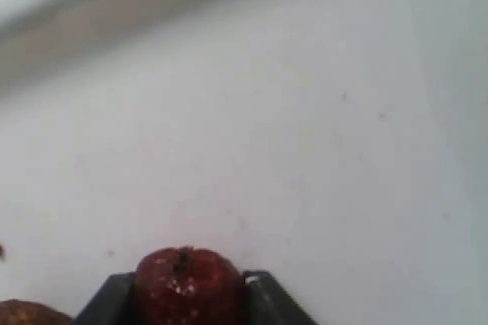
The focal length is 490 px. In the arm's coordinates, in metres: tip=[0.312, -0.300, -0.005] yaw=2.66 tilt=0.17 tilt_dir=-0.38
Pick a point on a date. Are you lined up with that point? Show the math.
Date: pixel (186, 312)
Going straight down, the gripper lands at: (191, 308)
Offset right in the image ~ 0.001 m
Offset up in the image ~ 0.009 m
Image right, in the arm's axes = (cos(yaw), sin(yaw)) = (cos(2.66), sin(2.66)) = (-0.886, 0.463)
Image up, in the arm's axes = (-sin(yaw), cos(yaw)) = (-0.463, -0.886)
Move = offset right * image right + offset up * image up = 0.001 * (-0.886, 0.463) + 0.009 * (-0.463, -0.886) = (-0.005, -0.008) m
New position = tip + move = (0.312, -0.300) + (-0.005, -0.008) = (0.307, -0.308) m
Distance to move = sqrt((-0.005)**2 + (-0.008)**2) = 0.009 m
Lined up (within 0.02 m)? 0.009 < 0.02, so yes
